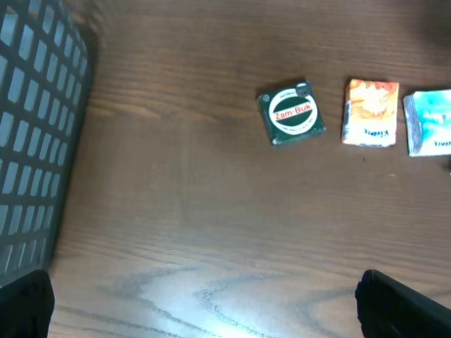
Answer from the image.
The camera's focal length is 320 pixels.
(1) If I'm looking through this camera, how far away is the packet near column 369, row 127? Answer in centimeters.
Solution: Around 36.2 centimeters.
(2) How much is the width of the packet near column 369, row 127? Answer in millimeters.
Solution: The packet near column 369, row 127: about 56 millimeters.
